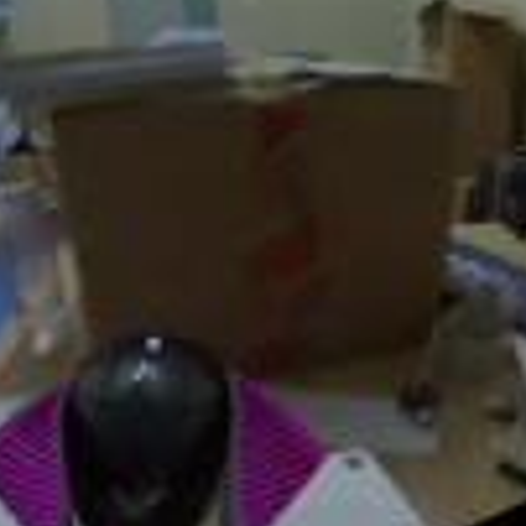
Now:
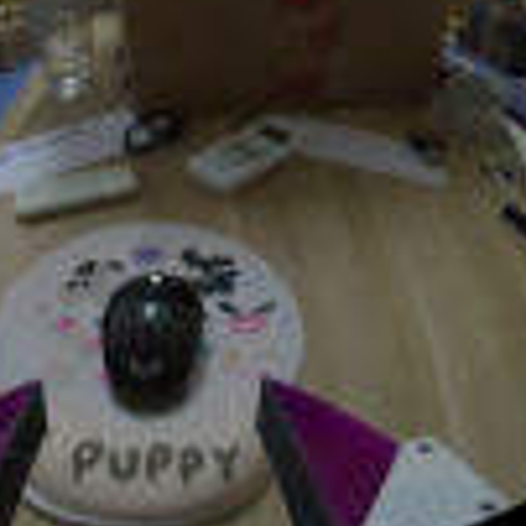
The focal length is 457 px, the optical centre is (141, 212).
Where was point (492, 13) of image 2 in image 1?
[500, 165]
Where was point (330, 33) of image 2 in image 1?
[313, 295]
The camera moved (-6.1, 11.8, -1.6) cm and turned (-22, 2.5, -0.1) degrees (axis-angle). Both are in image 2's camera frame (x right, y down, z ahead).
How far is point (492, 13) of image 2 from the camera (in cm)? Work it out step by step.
In image 1: (500, 165)
Lens distortion: too large to triangulate
Depth by eye ≈ 128.4 cm
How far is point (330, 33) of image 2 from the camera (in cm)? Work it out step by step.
In image 1: (313, 295)
Lens distortion: too large to triangulate
Depth by eye ≈ 46.1 cm
